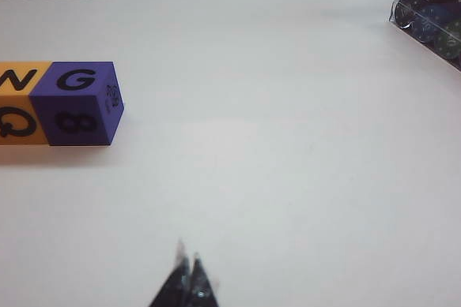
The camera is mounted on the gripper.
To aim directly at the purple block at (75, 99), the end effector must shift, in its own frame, down.
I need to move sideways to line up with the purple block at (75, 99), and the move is 11 centimetres to the left.
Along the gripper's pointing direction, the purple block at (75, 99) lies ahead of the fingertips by 18 centimetres.
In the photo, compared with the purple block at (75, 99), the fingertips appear lower.
